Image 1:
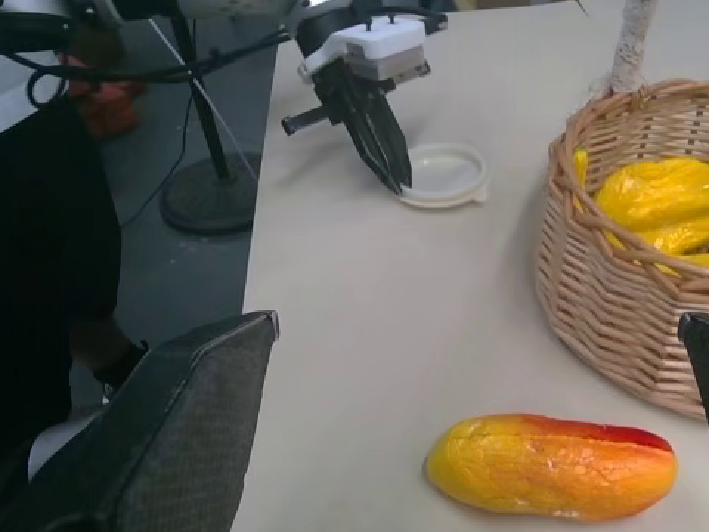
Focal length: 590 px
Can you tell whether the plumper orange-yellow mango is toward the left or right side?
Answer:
right
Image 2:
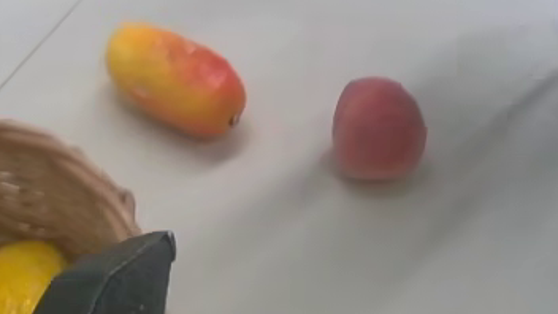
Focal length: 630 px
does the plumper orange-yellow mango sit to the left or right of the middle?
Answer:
left
